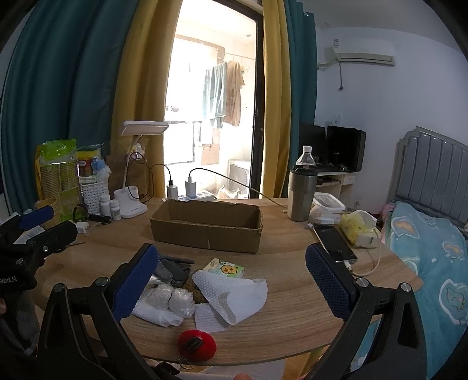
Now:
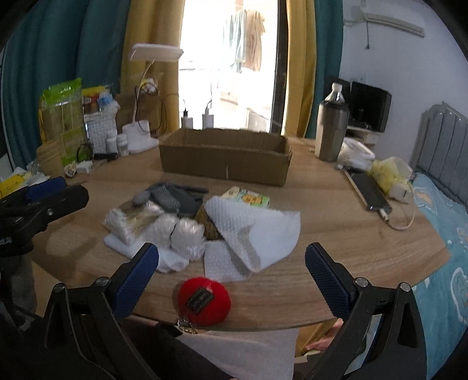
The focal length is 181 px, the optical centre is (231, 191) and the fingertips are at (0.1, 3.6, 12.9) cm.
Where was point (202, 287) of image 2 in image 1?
[195, 336]
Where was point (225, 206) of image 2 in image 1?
[208, 278]
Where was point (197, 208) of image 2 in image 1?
[186, 277]
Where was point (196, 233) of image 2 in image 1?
[187, 299]
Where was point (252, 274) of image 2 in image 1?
[231, 326]
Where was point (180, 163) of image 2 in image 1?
[168, 234]
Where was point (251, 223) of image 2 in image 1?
[228, 290]
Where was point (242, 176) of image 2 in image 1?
[222, 247]
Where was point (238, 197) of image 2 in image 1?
[218, 268]
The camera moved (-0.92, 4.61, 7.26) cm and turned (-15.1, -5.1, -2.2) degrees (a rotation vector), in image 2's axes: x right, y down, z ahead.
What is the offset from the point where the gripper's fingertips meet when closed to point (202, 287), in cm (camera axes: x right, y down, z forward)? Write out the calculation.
Same point in image 1: (195, 336)
Lens distortion: too large to triangulate
Estimated depth ≈ 14.3 cm
Right of the camera ≈ -2.5 cm
Down from the camera ≈ 8.6 cm
From the fingertips = (right, down, depth) - fingertips = (-2.5, 8.6, 14.3) - (0.1, 3.6, 12.9) = (-2.6, 5.0, 1.4) cm
Between the fingers? no
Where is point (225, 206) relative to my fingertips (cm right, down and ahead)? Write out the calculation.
Same point in image 1: (208, 278)
Lens distortion: too large to triangulate
Estimated depth ≈ 22.4 cm
Right of the camera = (x - centre x) * depth / focal length = (225 - 231) * 22.4 / 181 = -0.7 cm
Down from the camera = (y - centre y) * depth / focal length = (206 - 191) * 22.4 / 181 = 1.9 cm
From the fingertips = (right, down, depth) - fingertips = (-0.7, 1.9, 22.4) - (0.1, 3.6, 12.9) = (-0.8, -1.7, 9.5) cm
Between the fingers? no
